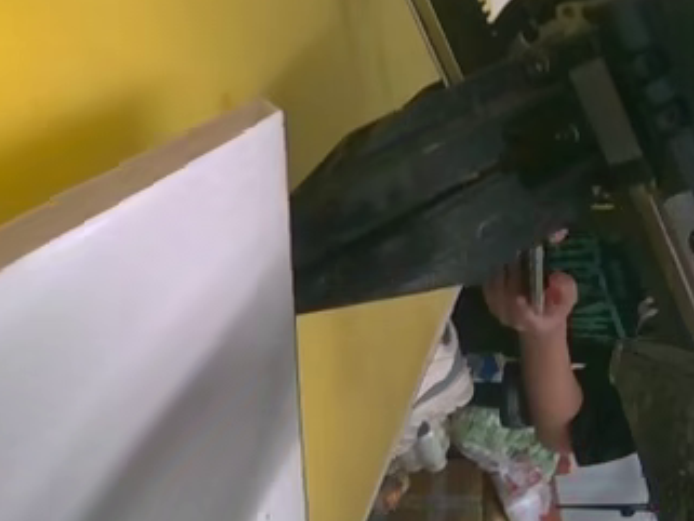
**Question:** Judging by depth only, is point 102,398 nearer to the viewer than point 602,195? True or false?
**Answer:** True

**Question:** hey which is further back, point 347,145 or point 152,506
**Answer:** point 347,145

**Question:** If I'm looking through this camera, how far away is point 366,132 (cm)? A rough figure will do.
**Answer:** 14

